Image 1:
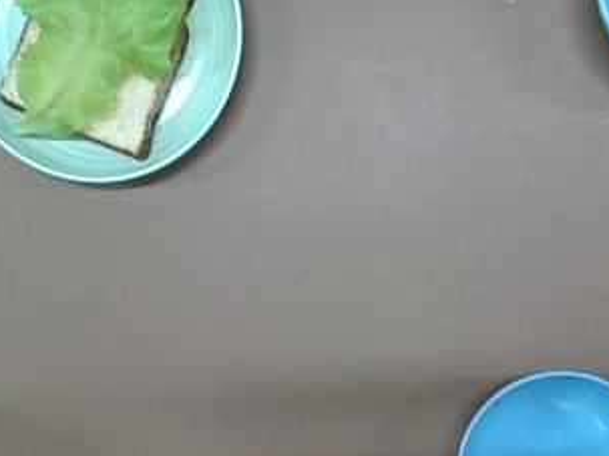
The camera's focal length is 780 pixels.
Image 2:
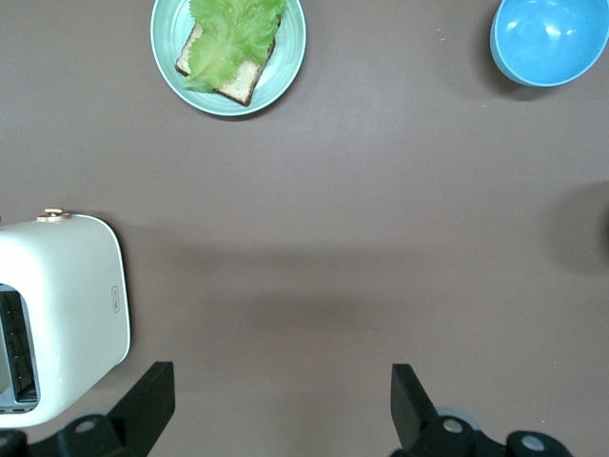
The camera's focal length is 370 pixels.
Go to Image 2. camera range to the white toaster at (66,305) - 411 millimeters
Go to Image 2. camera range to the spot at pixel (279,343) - 556 millimeters
